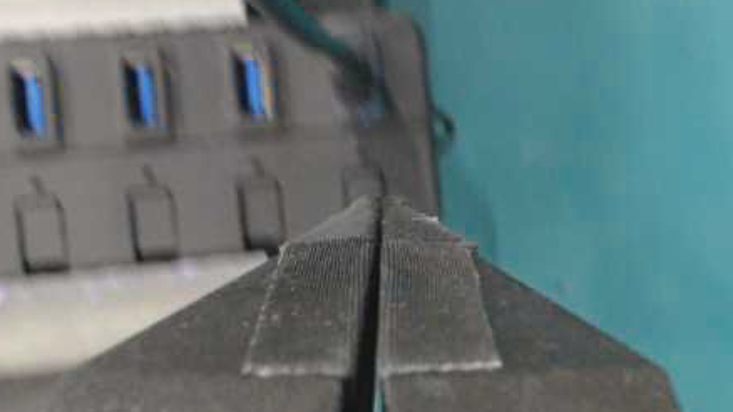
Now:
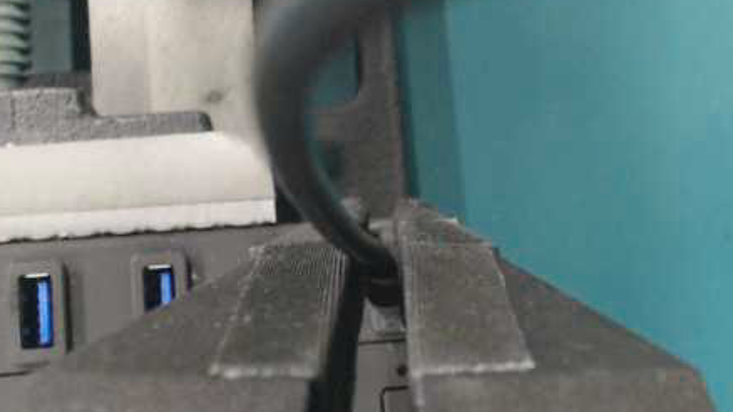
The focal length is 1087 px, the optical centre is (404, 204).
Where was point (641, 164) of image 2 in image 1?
out of view
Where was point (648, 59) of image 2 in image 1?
out of view
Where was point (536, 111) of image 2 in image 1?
out of view
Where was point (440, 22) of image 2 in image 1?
out of view
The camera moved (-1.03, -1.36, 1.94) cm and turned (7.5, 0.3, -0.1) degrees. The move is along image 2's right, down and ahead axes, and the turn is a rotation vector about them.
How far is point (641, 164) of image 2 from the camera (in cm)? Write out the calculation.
In image 1: out of view, so can't triangulate
Estimated depth ≈ 26.8 cm
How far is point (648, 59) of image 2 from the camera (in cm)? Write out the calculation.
In image 1: out of view, so can't triangulate
Estimated depth ≈ 27.3 cm
